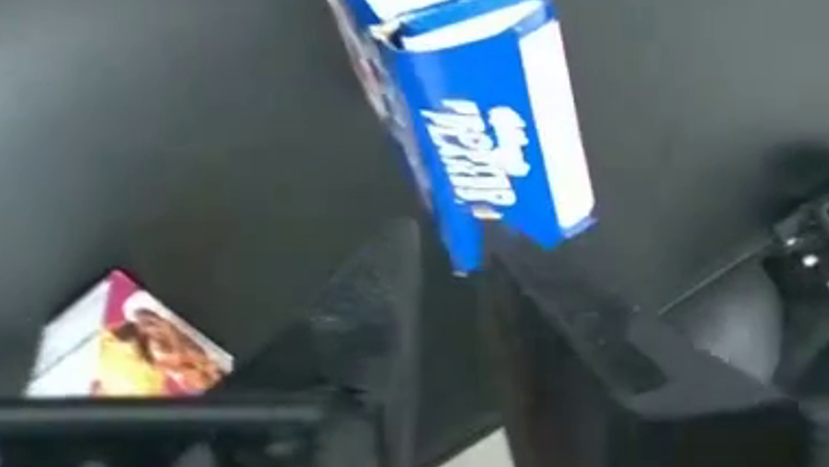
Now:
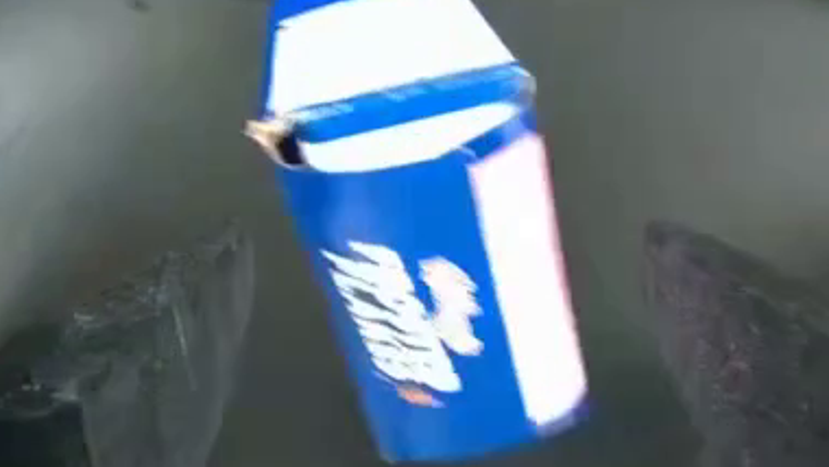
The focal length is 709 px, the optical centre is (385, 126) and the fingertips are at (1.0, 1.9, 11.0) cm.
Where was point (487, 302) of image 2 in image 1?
[531, 135]
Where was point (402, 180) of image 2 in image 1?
[476, 51]
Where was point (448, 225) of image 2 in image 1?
[506, 81]
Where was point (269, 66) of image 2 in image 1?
out of view
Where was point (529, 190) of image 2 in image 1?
[554, 52]
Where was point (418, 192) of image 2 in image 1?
[486, 59]
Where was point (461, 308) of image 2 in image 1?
[515, 140]
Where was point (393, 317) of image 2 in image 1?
[470, 153]
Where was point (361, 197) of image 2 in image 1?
[449, 67]
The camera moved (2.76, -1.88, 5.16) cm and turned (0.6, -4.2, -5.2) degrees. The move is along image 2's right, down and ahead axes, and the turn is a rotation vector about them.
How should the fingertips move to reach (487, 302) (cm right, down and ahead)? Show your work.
In image 1: (531, 135)
Lens distortion: small
Without the rotation = (531, 135) rotated by (-0.6, 4.2, 5.2) degrees = (584, 158)
Disparity in y = 158 - 302 = -144 px
Pixels from centre = 158 - 126 = 32 px
Depth = (focal length × move down - pixels from centre × move ahead) / disparity = (709 × (-1.88) - 32 × 5.16) / (-144) = (-1332.92 - 165.12) / (-144) = -1498.04 / (-144) = 10.4 cm
Right of the camera = (x - centre x) × depth / focal length = (487 - 385) × 10.4 / 709 = 1.5 cm
Down from the camera = (y - centre y) × depth / focal length = (302 - 126) × 10.4 / 709 = 2.6 cm
Offset = (right, down, depth) - fingertips = (1.5, 2.6, 10.4) - (1.0, 1.9, 11.0) = (0.5, 0.7, -0.6) cm
Would the fingertips close on that exact spot? yes
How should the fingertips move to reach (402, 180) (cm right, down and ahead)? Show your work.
In image 1: (476, 51)
Lens distortion: small
Without the rotation = (476, 51) rotated by (-0.6, 4.2, 5.2) degrees = (535, 69)
Disparity in x = 535 - 402 = 133 px
Pixels from centre = 535 - 385 = 150 px
Depth = (focal length × move right - pixels from centre × move ahead) / disparity = (709 × 2.76 - 150 × 5.16) / 133 = (1956.84 - 774) / 133 = 1182.84 / 133 = 8.9 cm
Right of the camera = (x - centre x) × depth / focal length = (402 - 385) × 8.9 / 709 = 0.2 cm
Down from the camera = (y - centre y) × depth / focal length = (180 - 126) × 8.9 / 709 = 0.7 cm
Offset = (right, down, depth) - fingertips = (0.2, 0.7, 8.9) - (1.0, 1.9, 11.0) = (-0.8, -1.2, -2.1) cm
Would the fingertips close on that exact spot? no
